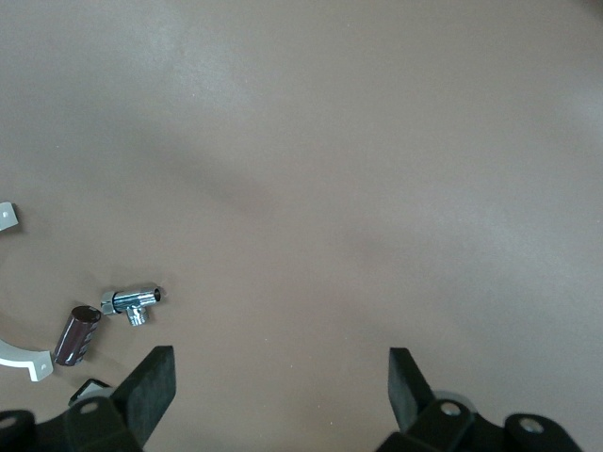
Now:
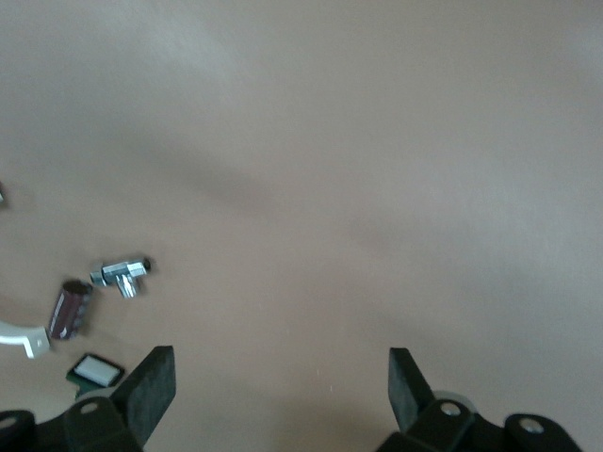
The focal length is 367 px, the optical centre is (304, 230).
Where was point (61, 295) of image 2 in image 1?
[70, 320]
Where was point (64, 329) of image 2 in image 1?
[70, 354]
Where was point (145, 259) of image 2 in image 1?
[156, 289]
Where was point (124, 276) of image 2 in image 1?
[134, 305]
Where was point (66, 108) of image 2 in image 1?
[87, 140]
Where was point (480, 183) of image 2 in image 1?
[484, 229]
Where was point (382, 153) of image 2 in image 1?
[391, 196]
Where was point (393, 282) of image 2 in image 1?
[397, 320]
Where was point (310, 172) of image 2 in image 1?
[321, 212]
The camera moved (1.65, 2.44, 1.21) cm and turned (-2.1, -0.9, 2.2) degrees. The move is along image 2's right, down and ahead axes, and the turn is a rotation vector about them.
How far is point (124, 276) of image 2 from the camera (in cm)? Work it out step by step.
In image 1: (134, 305)
Lens distortion: small
Without the rotation = (134, 305) rotated by (2.1, 0.9, -2.2) degrees = (145, 297)
Shift in x = 145 − 124 = 21 px
Pixels from centre = 145 − 304 = -159 px
Depth = (focal length × move right − pixels from centre × move ahead) / shift = (367 × 1.65 − (-159) × 1.21) / 21 = (605.55 − (-192.39)) / 21 = 797.94 / 21 = 38.0 cm
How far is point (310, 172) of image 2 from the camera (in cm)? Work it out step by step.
In image 1: (321, 212)
Lens distortion: small
Without the rotation = (321, 212) rotated by (2.1, 0.9, -2.2) degrees = (326, 198)
Shift in y = 198 − 172 = 26 px
Pixels from centre = 198 − 230 = -32 px
Depth = (focal length × move down − pixels from centre × move ahead) / shift = (367 × 2.44 − (-32) × 1.21) / 26 = (895.48 − (-38.72)) / 26 = 934.2 / 26 = 35.9 cm
